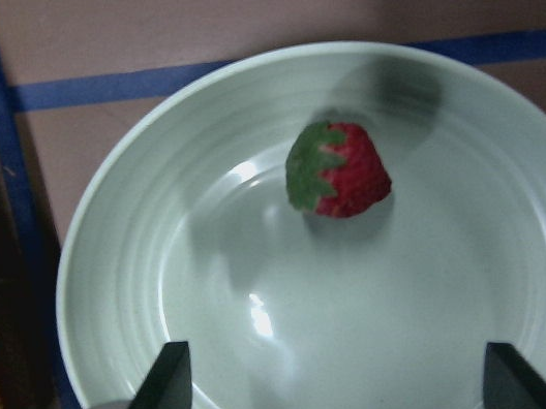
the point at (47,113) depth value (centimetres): 17.7
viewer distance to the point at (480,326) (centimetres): 18.8
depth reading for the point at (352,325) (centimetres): 19.1
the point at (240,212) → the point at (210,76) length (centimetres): 5.3
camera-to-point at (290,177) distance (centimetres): 16.7
